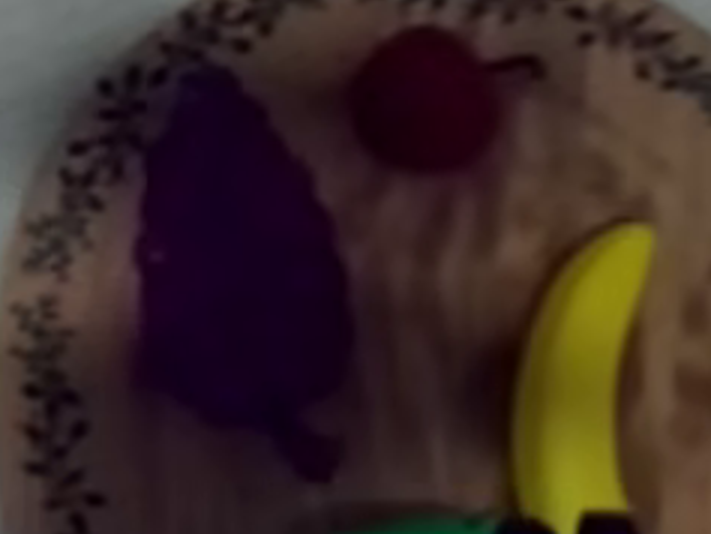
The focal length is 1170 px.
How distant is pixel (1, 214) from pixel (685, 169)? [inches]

Around 9.3in, point to point.

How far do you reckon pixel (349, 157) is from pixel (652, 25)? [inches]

Around 4.7in.

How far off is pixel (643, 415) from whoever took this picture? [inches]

15.1in or so.

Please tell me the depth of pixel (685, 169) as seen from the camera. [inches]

Somewhere near 15.7in.

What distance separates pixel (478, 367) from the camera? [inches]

15.1in or so.

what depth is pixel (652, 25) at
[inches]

15.9in or so.

